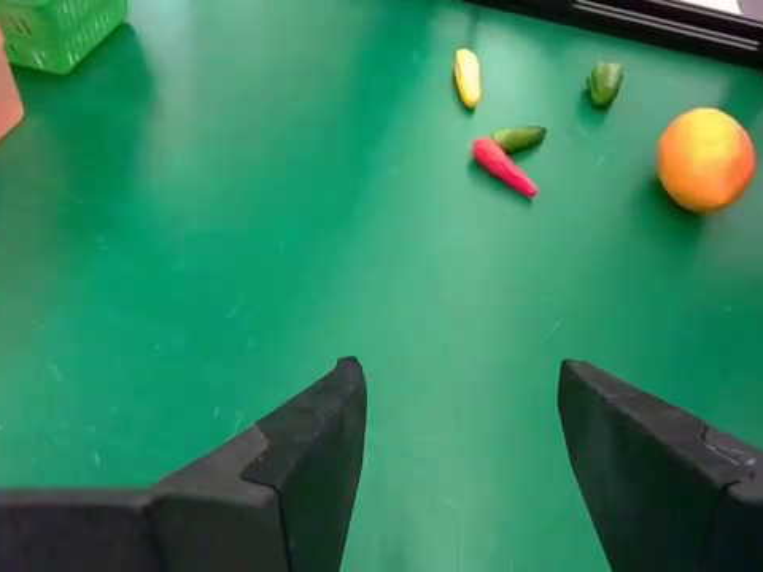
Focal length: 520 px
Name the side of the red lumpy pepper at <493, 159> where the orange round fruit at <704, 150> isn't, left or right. left
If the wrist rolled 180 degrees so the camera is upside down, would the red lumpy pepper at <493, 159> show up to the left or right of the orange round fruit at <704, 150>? right
